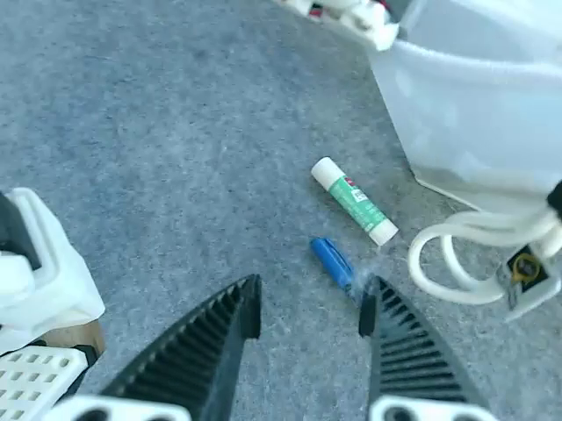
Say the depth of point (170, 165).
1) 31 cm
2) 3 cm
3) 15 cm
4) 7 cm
1
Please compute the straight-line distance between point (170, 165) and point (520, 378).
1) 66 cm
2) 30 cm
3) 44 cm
2
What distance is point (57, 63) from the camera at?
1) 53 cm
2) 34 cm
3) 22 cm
2
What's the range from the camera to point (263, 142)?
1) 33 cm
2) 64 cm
1
